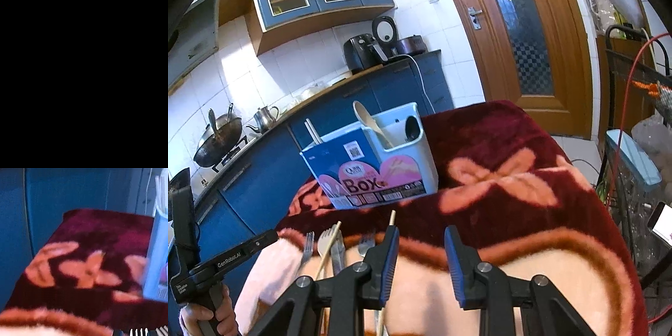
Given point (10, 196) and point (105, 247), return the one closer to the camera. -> Point (105, 247).
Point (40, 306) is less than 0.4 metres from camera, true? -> Yes.
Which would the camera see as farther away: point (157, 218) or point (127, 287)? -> Point (127, 287).
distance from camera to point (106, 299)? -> Around 0.229 metres.
